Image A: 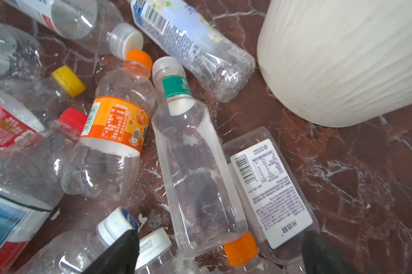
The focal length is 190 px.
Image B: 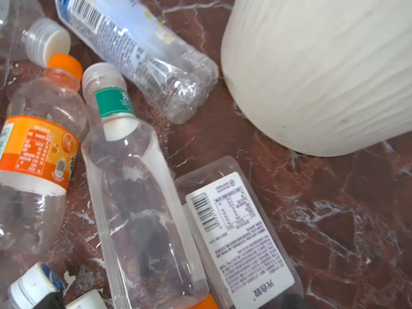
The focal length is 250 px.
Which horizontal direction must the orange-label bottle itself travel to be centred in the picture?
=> right
